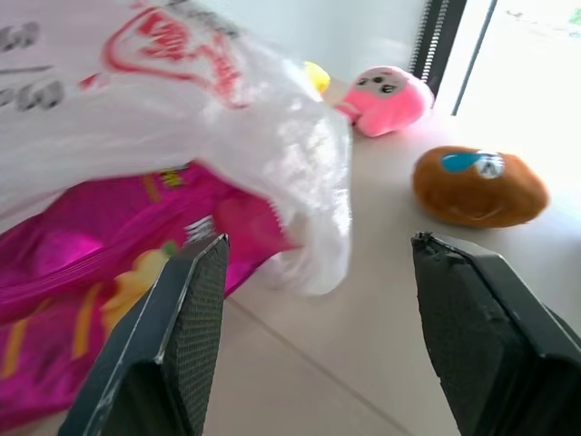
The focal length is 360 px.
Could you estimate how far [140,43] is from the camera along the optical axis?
198mm

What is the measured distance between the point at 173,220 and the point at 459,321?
160 millimetres

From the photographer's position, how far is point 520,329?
0.193 ft

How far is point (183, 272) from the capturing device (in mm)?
72

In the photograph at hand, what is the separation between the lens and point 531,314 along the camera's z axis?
60mm

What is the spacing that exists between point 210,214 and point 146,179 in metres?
0.039

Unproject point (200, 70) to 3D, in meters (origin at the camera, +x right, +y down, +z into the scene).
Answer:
(-0.048, -0.083, 0.200)

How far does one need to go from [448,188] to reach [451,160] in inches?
0.91

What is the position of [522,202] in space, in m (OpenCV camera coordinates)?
(0.176, -0.012, 0.263)

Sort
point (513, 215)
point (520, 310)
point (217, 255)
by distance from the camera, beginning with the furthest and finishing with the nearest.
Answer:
point (513, 215), point (217, 255), point (520, 310)

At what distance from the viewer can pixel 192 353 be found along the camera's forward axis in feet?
0.216

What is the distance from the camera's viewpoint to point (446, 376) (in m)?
0.077

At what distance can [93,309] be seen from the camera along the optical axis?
0.571 ft

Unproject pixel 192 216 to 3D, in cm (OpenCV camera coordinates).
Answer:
(-5.2, -0.1, 20.1)

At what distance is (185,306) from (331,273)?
0.162 meters

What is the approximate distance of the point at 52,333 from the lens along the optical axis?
0.166 meters

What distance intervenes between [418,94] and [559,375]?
37.9 centimetres

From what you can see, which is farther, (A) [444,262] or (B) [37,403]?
(B) [37,403]

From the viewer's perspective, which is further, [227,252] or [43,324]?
[43,324]

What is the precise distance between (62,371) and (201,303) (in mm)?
131

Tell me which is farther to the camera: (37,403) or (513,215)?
(513,215)

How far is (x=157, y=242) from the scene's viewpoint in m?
0.192

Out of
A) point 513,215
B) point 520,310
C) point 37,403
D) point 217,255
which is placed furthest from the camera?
point 513,215
